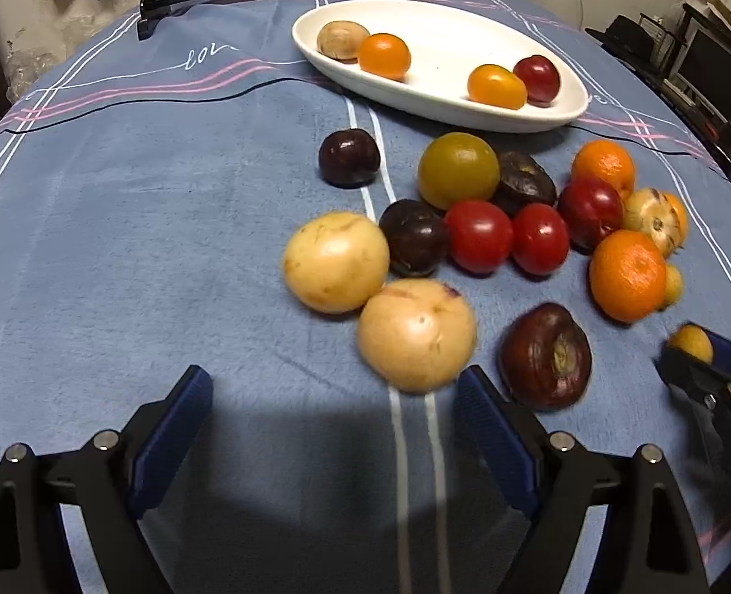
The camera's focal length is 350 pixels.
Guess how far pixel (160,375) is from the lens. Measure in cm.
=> approximately 11.6 centimetres
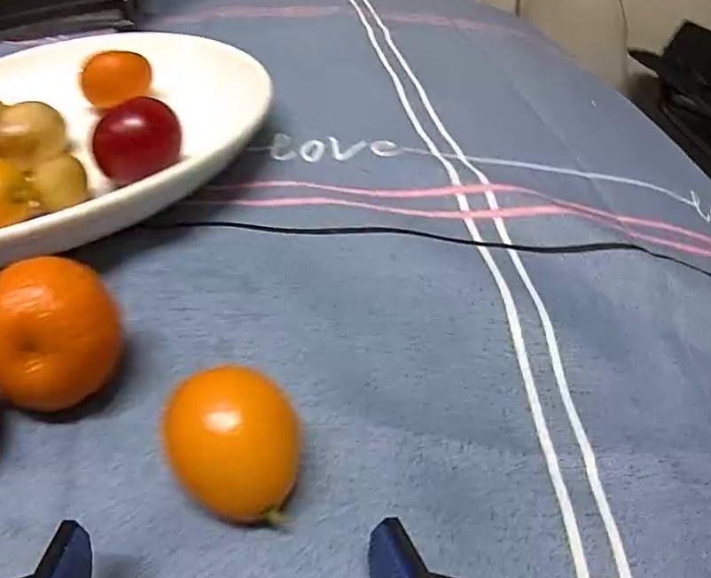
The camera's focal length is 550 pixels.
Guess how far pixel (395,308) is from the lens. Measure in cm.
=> approximately 19.2 centimetres
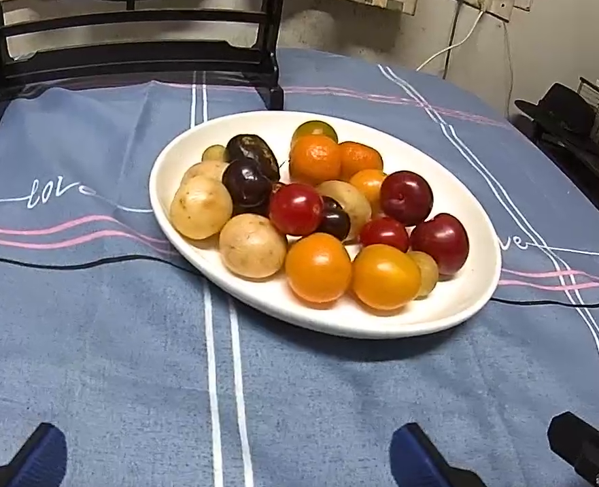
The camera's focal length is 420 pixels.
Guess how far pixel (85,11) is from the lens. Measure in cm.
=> approximately 89.7 centimetres
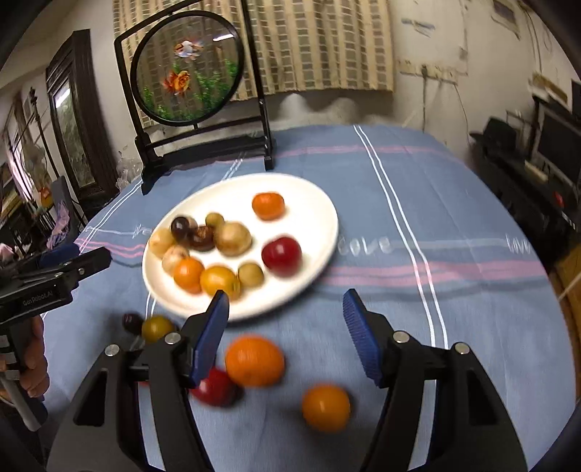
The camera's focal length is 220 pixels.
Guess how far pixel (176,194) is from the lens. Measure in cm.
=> approximately 41.9 centimetres
